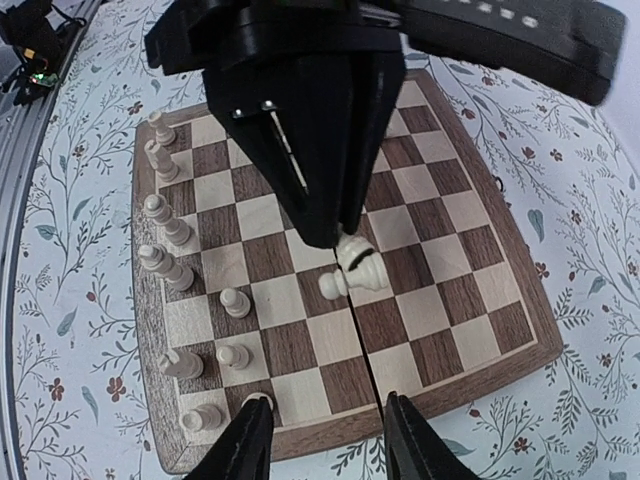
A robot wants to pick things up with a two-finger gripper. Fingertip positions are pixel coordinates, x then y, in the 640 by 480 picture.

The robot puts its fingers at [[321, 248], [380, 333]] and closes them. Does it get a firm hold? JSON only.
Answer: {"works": true}

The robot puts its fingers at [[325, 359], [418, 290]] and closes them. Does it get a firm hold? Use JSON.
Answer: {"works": false, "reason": "slips"}

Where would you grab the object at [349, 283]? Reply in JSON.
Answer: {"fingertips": [[321, 257], [375, 328]]}

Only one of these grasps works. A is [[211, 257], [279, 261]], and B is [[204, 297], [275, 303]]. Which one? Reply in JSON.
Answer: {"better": "B", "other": "misses"}

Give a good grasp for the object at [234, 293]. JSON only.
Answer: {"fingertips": [[213, 305], [264, 306]]}

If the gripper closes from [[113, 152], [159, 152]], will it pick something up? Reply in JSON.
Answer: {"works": false, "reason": "finger_hits_object"}

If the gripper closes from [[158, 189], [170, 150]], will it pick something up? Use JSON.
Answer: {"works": true}

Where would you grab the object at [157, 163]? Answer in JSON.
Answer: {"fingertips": [[132, 184], [201, 154]]}

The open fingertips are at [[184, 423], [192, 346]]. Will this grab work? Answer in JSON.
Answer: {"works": false, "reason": "blocked"}

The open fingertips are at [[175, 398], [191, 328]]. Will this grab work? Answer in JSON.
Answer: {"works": true}

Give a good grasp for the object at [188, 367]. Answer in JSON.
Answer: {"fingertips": [[173, 334], [201, 399]]}

